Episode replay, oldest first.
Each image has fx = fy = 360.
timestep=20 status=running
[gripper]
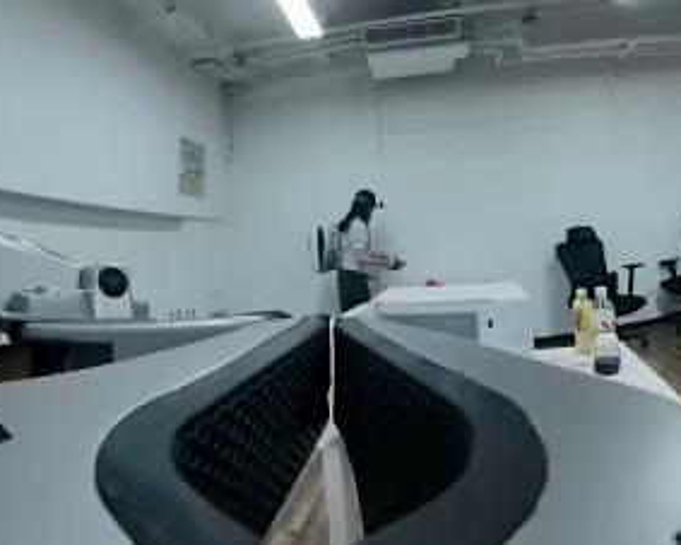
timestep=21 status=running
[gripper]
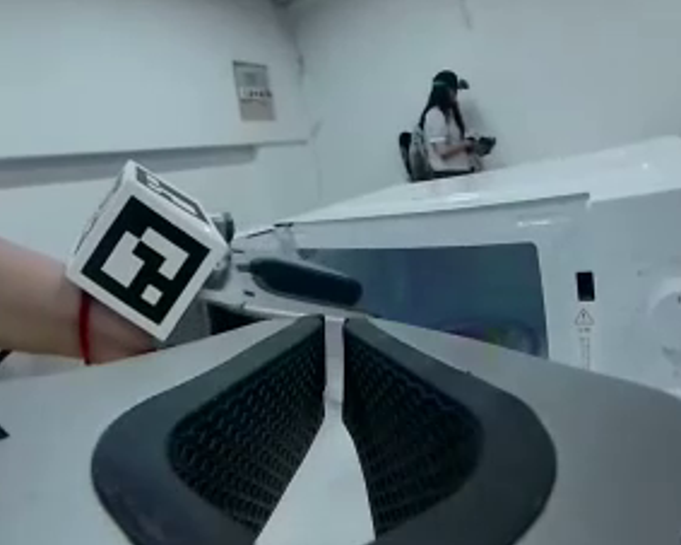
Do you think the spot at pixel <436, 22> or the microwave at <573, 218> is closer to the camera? the microwave at <573, 218>
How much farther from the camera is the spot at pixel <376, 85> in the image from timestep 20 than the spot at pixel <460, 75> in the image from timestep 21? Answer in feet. 3.1 feet
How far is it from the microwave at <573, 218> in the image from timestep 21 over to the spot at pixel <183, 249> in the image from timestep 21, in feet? 0.8 feet
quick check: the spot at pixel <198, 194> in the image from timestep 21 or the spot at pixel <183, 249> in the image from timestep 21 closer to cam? the spot at pixel <183, 249> in the image from timestep 21
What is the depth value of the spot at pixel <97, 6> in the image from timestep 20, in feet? 5.7 feet
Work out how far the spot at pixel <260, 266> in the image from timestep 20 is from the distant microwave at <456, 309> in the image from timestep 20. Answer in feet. 9.8 feet
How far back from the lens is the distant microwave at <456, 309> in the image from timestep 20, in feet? 3.2 feet
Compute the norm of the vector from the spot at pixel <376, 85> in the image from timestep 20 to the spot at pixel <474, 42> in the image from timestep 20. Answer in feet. 3.6 feet
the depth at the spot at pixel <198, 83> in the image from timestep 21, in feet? 7.4 feet
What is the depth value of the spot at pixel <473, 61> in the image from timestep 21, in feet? 7.5 feet
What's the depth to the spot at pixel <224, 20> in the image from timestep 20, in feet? 8.5 feet
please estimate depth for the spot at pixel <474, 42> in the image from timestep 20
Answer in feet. 8.6 feet
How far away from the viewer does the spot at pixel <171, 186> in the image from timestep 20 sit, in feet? 9.5 feet
